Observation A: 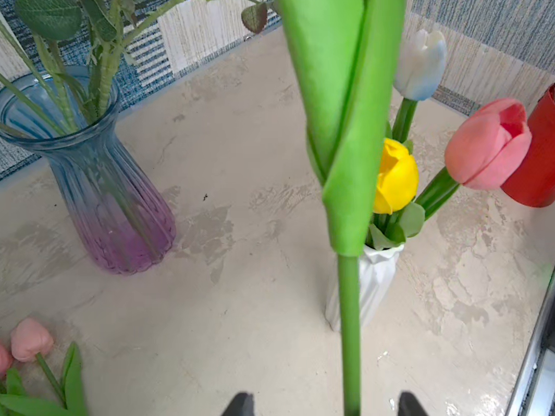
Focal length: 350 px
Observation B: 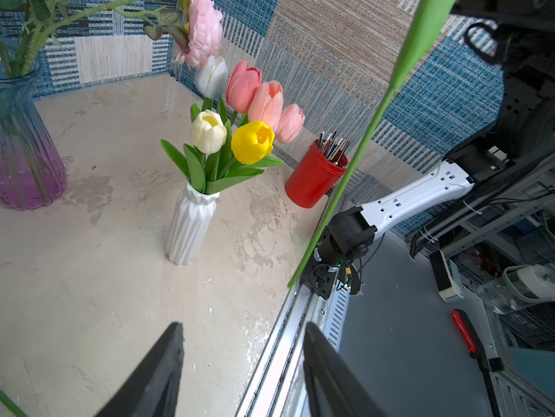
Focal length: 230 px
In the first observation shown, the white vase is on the right.
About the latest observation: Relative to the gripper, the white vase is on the left.
